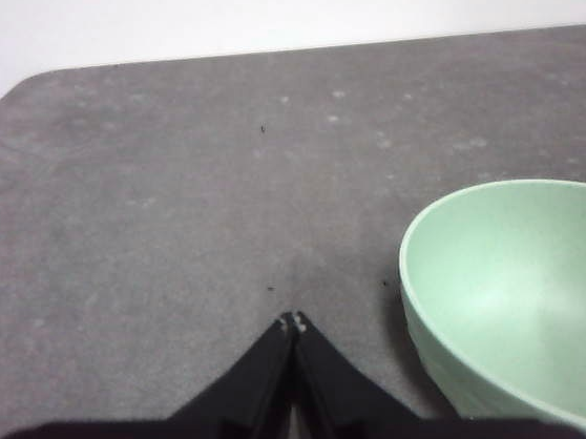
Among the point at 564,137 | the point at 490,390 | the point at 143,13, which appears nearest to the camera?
the point at 490,390

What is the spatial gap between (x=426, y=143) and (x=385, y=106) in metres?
0.096

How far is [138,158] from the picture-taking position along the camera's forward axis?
0.464 metres

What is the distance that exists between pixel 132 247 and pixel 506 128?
1.178 ft

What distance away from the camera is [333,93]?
56.8 cm

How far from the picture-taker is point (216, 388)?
8.9 cm

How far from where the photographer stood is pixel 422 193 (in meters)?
0.382

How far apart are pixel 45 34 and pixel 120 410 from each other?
2.093 ft

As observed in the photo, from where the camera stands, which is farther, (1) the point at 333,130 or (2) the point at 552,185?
(1) the point at 333,130

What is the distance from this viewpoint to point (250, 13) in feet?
2.286

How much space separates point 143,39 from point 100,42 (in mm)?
62

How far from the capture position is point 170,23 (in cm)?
69.7

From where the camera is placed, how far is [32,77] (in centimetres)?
70.2

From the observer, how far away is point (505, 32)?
0.721m

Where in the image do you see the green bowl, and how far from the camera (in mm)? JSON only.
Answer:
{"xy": [521, 284], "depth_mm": 265}

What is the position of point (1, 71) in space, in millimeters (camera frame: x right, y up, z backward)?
(-432, 219, -715)

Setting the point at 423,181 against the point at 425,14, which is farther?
the point at 425,14

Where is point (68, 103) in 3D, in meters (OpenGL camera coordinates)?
(-0.279, 0.145, -0.601)
